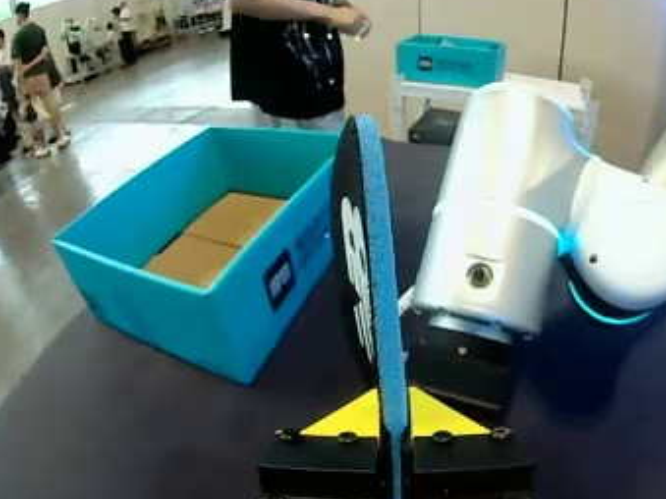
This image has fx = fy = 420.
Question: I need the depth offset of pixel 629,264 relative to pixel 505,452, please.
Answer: ~6 inches

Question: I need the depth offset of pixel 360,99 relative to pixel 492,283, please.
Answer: ~85 inches

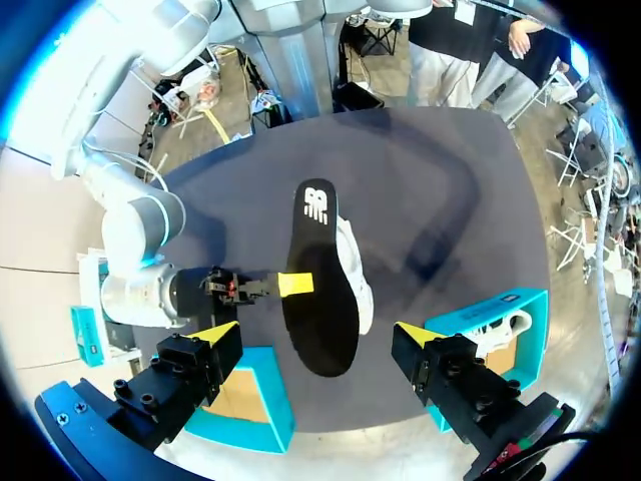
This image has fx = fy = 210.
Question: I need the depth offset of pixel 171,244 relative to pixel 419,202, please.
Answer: ~3 inches

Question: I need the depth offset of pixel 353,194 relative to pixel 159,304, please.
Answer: ~13 inches

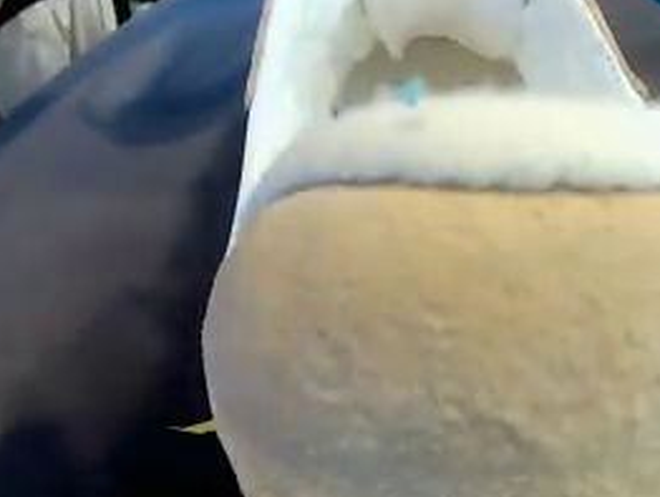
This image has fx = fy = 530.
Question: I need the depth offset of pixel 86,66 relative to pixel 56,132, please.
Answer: ~5 inches

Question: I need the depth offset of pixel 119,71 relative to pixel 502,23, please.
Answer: ~12 inches

